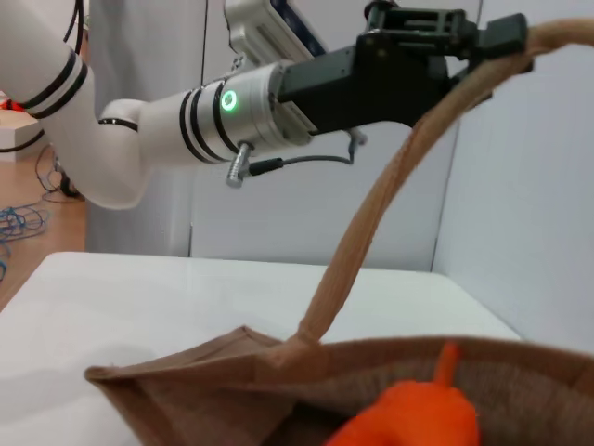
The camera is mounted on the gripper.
Along the viewing direction, how far away is the surface at (451, 282)?
[A] 87.0 centimetres
[B] 49.7 centimetres
[A]
hey which is further back, the surface at (280, 240) or the surface at (63, 402)
[A] the surface at (280, 240)
[B] the surface at (63, 402)
[A]
What is the depth value of the surface at (516, 124)?
[A] 281.4 centimetres
[B] 40.2 centimetres
[C] 147.1 centimetres
[D] 76.9 centimetres
[D]
The surface at (419, 206) is further than the surface at (234, 309) by how much?
[A] 7.2 centimetres
[B] 25.3 centimetres
[C] 16.6 centimetres
[D] 10.9 centimetres
[B]
Depth of the surface at (390, 322) from the viewer?
[A] 105.5 centimetres
[B] 30.1 centimetres
[C] 69.4 centimetres
[D] 45.7 centimetres
[C]
